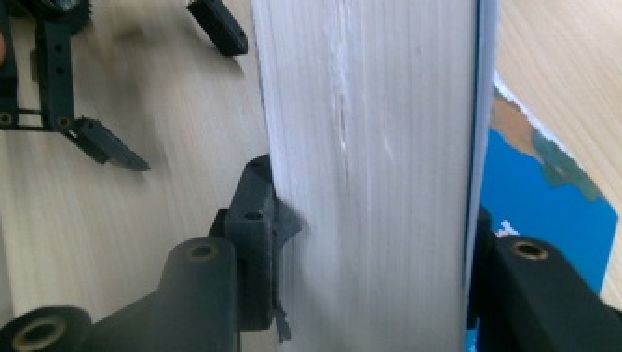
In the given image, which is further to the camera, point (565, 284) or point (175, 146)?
point (175, 146)

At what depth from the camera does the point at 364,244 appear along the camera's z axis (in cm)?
8.4

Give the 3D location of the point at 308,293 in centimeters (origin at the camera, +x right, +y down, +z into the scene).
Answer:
(-0.1, 2.6, 9.2)

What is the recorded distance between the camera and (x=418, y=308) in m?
0.08

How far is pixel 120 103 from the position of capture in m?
0.24

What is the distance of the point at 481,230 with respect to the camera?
8.0cm

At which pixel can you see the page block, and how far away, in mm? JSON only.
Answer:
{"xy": [378, 125], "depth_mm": 77}

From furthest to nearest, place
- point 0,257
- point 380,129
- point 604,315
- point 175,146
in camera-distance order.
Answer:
1. point 0,257
2. point 175,146
3. point 380,129
4. point 604,315

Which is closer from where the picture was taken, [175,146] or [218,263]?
[218,263]

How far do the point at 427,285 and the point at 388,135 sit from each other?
0.03m

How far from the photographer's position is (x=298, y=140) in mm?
86

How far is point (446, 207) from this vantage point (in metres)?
0.07

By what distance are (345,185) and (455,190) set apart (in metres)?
0.02

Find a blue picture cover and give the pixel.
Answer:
[544,209]

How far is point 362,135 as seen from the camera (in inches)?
3.11

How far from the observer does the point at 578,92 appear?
299mm

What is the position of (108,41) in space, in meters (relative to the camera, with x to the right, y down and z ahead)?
(-0.131, -0.087, 0.258)

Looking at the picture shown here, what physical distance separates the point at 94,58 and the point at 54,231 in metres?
0.11

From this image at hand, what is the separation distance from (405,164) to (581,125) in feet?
0.91
